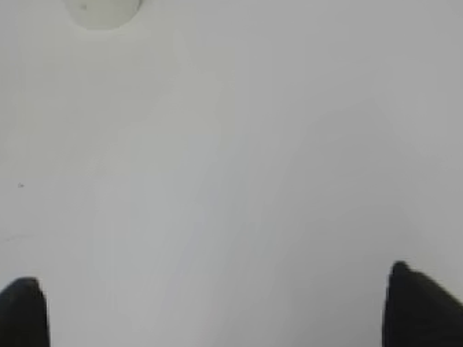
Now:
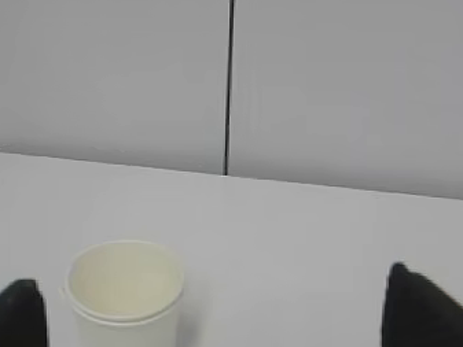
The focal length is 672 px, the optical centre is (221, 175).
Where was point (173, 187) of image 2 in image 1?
out of view
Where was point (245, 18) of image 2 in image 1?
out of view
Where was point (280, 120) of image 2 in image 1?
out of view
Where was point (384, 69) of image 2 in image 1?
out of view
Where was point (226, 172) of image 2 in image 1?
out of view
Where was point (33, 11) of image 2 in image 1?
out of view
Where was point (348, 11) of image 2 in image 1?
out of view
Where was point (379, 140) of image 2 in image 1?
out of view
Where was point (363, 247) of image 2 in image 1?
out of view
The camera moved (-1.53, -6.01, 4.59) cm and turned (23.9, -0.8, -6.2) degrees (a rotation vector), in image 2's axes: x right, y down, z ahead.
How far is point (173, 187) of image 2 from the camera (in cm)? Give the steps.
In image 1: out of view, so can't triangulate
Estimated depth: about 66.6 cm
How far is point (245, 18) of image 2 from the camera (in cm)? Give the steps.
In image 1: out of view, so can't triangulate
Estimated depth: about 62.5 cm
